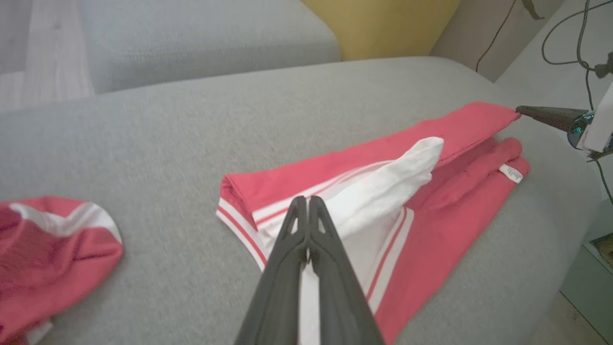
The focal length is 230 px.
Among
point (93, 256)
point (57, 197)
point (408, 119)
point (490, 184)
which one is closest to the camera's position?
point (93, 256)

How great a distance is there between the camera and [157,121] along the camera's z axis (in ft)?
0.856

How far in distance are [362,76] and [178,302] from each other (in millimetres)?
424

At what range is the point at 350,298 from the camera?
2.37 inches

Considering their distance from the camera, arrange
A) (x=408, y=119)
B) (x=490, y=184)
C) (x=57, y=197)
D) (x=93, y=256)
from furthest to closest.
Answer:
(x=408, y=119) > (x=490, y=184) > (x=57, y=197) > (x=93, y=256)

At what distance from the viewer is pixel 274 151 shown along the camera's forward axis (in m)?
0.263

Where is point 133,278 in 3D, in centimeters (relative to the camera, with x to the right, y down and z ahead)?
(-12.6, 7.0, 16.7)

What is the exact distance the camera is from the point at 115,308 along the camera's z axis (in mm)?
155

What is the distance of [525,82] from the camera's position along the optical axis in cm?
79.6

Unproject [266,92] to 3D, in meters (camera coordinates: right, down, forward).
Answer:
(-0.056, -0.128, 0.332)

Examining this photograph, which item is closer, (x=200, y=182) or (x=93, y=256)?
(x=93, y=256)

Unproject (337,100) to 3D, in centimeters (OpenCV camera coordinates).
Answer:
(4.7, -12.3, 35.0)

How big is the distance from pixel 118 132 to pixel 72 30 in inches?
47.81

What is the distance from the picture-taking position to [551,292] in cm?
27.1

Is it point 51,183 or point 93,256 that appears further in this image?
point 51,183

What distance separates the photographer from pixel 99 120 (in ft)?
0.817

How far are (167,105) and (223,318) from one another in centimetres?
24.9

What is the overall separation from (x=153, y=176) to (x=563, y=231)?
53.7 centimetres

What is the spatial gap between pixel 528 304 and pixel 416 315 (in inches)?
6.42

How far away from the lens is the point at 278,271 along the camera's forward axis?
67 millimetres

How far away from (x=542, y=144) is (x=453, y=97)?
7.94 inches

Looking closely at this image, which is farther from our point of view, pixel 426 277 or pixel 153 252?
pixel 426 277

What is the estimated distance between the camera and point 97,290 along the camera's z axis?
158mm
